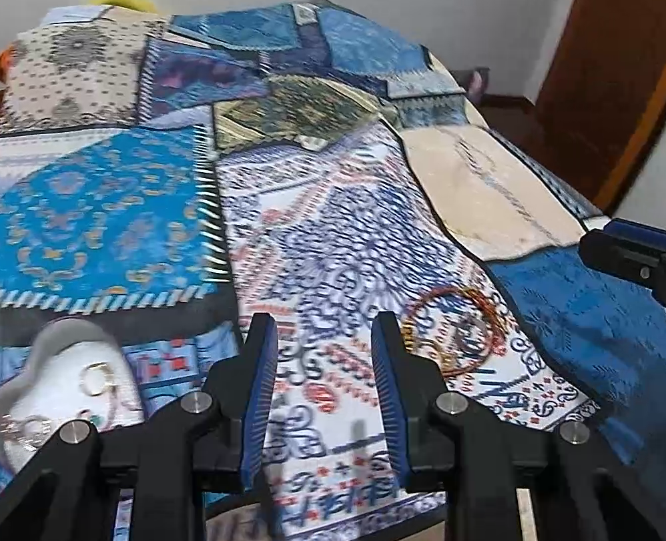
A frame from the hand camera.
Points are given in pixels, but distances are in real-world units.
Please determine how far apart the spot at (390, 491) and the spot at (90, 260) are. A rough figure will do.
Approx. 24 cm
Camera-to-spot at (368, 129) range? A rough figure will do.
Approx. 35 cm
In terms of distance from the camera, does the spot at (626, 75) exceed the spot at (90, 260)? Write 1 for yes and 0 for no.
1
